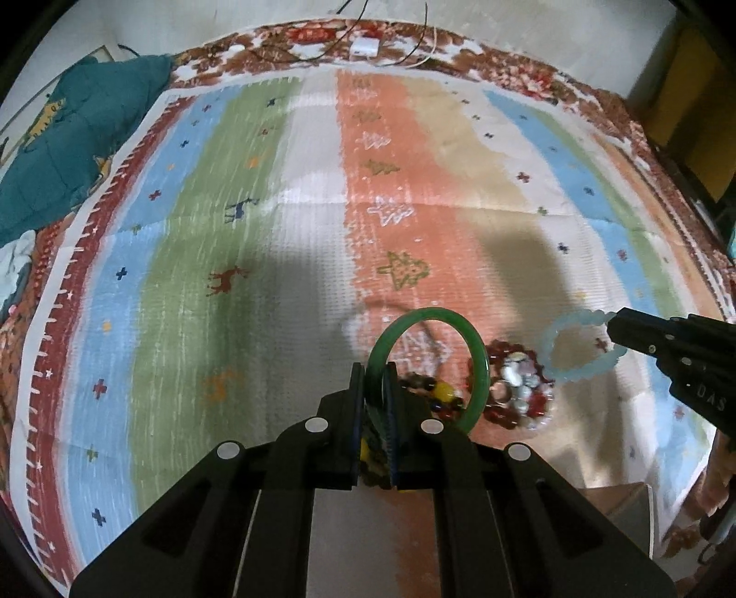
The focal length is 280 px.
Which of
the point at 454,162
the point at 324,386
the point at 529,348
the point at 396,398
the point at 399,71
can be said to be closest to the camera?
the point at 396,398

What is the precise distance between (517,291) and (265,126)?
0.369 metres

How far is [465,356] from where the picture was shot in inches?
7.71

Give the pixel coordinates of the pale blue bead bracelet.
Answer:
(584, 345)

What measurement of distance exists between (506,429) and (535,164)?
368 mm

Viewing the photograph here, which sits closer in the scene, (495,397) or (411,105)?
(495,397)

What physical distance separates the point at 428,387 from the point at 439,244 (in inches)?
4.95

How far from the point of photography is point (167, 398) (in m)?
0.155

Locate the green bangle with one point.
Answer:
(479, 368)

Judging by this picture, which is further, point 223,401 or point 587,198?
point 587,198

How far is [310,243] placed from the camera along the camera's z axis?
226 millimetres

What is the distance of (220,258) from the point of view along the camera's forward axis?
0.692 feet

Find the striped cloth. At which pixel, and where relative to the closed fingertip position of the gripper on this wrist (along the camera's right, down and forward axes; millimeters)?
(285, 221), offset (-77, -108, 104)

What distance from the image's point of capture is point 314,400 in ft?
0.558

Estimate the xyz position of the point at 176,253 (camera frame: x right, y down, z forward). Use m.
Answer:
(-0.179, -0.046, 0.210)

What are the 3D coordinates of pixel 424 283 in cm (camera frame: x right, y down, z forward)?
(4.0, -1.7, 21.9)

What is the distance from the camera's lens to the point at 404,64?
1.548 ft

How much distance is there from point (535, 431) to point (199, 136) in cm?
52.2

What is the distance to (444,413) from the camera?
0.569ft

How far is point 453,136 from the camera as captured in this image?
0.338m
